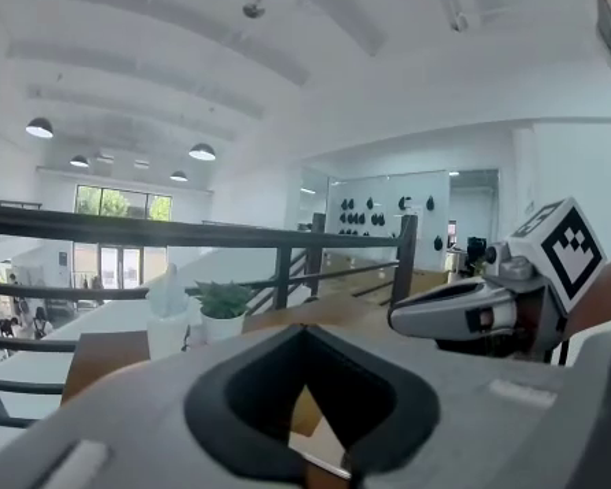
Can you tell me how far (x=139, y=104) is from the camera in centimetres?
302.9

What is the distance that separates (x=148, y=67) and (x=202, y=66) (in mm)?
1041

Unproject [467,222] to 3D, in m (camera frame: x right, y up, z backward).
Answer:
(3.890, 0.444, -4.216)

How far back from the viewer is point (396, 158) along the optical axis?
3369 mm

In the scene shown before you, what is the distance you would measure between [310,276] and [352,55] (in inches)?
125.91

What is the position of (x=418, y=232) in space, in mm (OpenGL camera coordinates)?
(2120, 200, -3609)

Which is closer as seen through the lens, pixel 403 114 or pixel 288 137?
pixel 403 114

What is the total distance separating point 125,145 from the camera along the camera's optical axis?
3950 mm

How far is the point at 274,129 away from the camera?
144.01 inches

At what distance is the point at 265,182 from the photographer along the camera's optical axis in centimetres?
403.8

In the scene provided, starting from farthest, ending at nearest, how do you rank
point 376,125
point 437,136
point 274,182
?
point 274,182
point 376,125
point 437,136

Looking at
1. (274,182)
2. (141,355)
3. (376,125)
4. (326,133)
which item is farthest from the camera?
(274,182)

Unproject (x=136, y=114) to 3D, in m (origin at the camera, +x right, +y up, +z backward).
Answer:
(-3.624, 2.683, -3.123)

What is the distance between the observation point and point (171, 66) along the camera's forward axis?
2.383 m

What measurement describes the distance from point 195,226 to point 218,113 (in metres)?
4.348

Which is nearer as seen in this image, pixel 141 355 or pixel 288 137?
pixel 141 355

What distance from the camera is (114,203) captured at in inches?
170.12

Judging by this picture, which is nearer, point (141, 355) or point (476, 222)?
point (141, 355)

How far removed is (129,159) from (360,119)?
5.736m

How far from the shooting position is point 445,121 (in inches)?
65.40

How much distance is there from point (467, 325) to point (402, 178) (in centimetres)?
429.8

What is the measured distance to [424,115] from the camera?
181.0 cm

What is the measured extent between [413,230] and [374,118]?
4.821 ft
